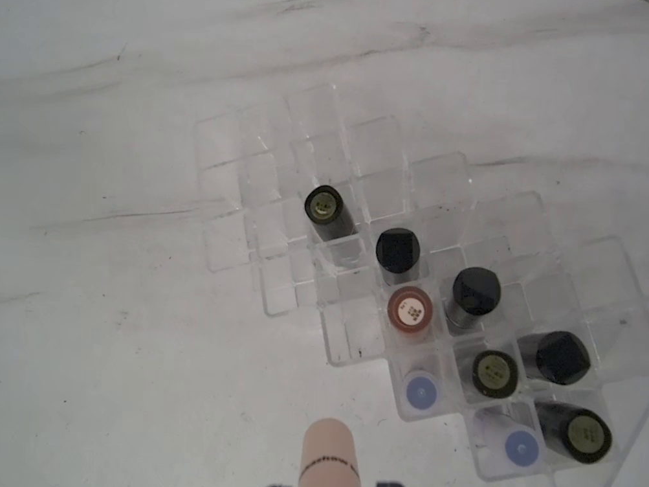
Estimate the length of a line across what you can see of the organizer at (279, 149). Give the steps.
Physical span: about 32.8 cm
Opposite edges: (195, 140), (646, 419)
Span in the image = sqrt((646 - 195)^2 + (419 - 140)^2) = 530 px
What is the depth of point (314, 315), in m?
0.279
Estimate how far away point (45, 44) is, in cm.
37.7
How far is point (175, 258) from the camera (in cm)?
30.6
